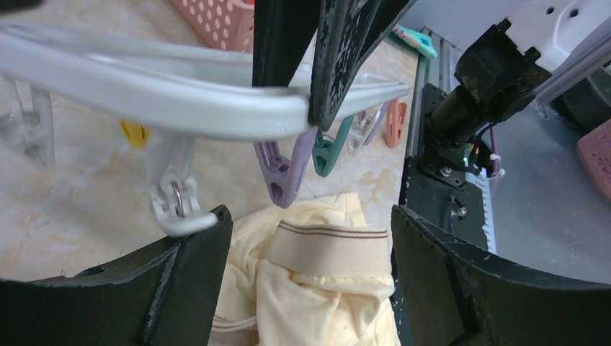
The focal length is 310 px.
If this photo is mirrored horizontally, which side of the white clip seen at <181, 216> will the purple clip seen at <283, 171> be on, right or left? Left
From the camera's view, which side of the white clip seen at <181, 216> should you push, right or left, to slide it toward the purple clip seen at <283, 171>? Left
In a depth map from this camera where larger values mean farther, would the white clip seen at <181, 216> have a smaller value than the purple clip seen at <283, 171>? Yes
